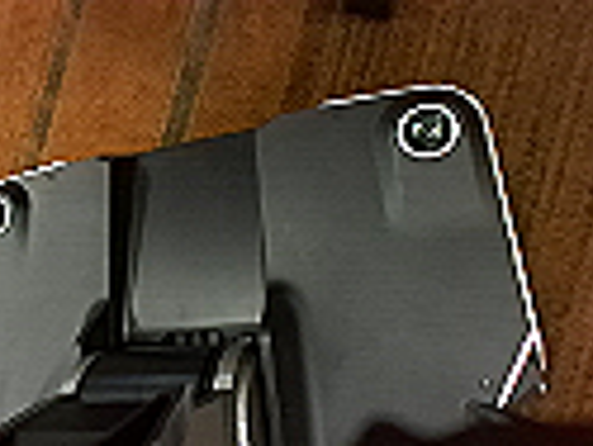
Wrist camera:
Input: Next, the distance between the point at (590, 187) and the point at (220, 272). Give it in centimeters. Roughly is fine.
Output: 52 centimeters
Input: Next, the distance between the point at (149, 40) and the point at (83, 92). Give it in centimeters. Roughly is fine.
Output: 17 centimeters
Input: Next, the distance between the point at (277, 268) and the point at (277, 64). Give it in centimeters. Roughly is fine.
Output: 44 centimeters
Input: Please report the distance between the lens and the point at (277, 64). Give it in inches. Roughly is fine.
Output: 29 inches
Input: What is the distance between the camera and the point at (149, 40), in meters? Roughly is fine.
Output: 0.80 meters
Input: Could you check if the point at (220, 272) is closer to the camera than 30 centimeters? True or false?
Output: false
